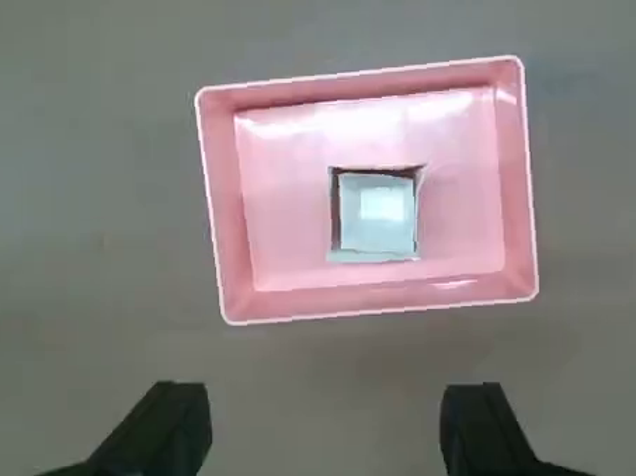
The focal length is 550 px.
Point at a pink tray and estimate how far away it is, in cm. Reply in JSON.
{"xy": [273, 135], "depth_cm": 63.0}
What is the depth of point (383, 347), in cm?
65.2
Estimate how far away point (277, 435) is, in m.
0.669
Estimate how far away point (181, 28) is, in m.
0.623
